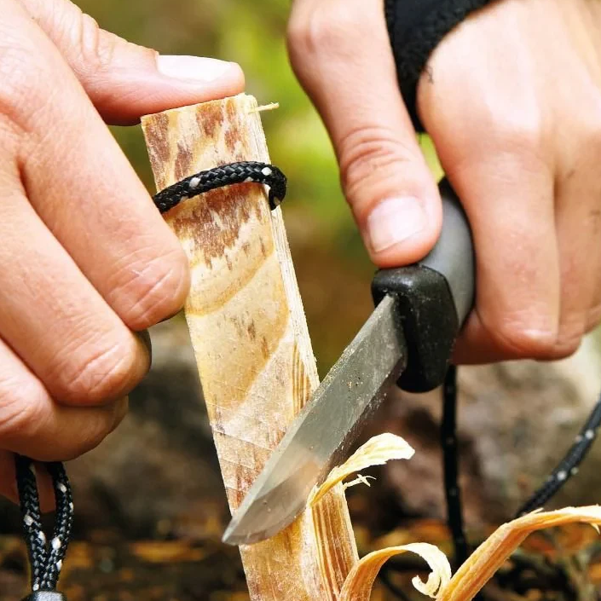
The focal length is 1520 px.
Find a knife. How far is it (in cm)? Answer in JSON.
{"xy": [367, 375], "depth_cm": 34.3}
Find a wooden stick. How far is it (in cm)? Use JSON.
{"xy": [246, 432], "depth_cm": 33.6}
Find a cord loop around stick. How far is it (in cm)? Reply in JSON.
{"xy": [52, 550], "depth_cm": 34.8}
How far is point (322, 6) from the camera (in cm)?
39.8
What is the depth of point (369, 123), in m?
0.390
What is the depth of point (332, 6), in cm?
39.6
